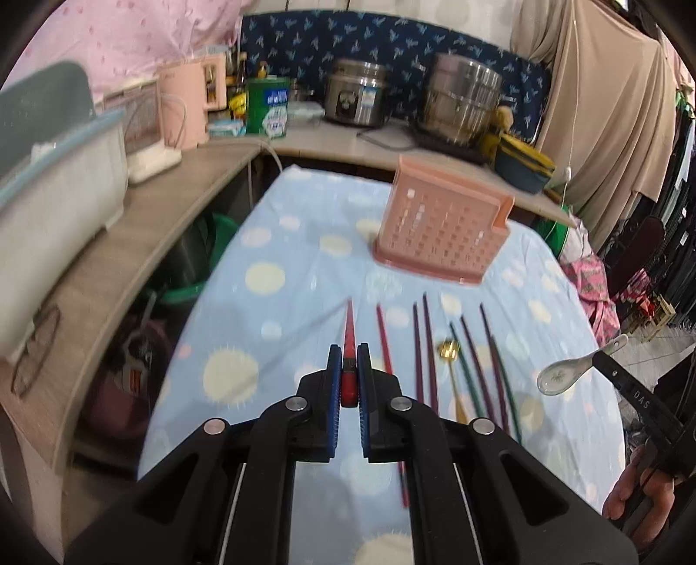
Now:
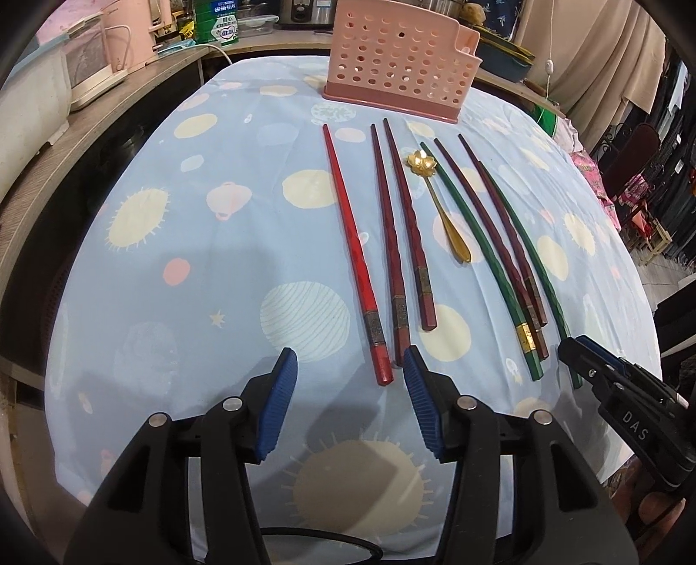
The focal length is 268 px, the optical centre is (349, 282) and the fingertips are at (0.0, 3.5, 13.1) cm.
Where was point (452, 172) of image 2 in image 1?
[469, 352]
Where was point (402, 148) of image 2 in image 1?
[435, 332]
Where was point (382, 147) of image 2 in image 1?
[421, 333]
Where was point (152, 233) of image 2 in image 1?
[250, 400]
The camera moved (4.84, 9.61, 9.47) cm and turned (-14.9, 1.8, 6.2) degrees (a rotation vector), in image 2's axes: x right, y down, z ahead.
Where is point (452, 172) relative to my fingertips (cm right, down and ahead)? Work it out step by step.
Same point in image 1: (469, 352)
Lens distortion: too large to triangulate
Depth by eye ~ 22.8 cm
Right of the camera ~ 9.9 cm
Down from the camera ~ -10.5 cm
Offset = (right, down, depth) - fingertips = (9.9, -10.5, 22.8) - (0.0, 3.5, 13.1) = (9.9, -14.0, 9.7) cm
Between the fingers? no
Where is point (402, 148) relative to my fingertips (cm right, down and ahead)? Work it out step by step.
Same point in image 1: (435, 332)
Lens distortion: too large to triangulate
Depth by eye ~ 23.4 cm
Right of the camera ~ 5.2 cm
Down from the camera ~ -13.0 cm
Offset = (right, down, depth) - fingertips = (5.2, -13.0, 23.4) - (0.0, 3.5, 13.1) = (5.2, -16.5, 10.3) cm
Between the fingers? no
